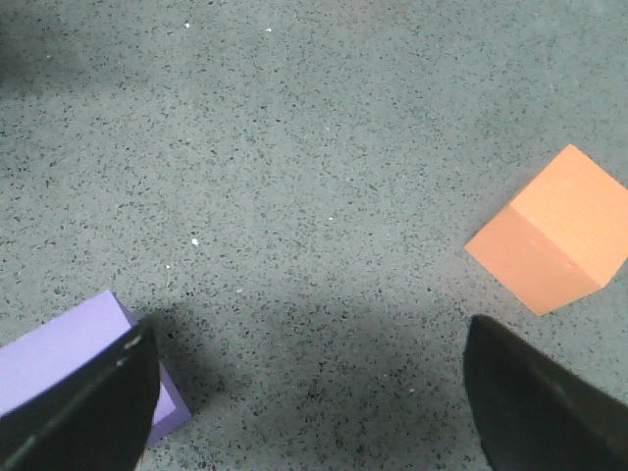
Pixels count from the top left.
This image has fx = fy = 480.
Direction to move the gripper sideways, toward the orange cube near (554, 245): right.
Carrying the orange cube near (554, 245) to the block near (44, 355) means a horizontal move to the left in the frame.
For the block near (44, 355) versus the orange cube near (554, 245) in the camera frame, the vertical direction is down.
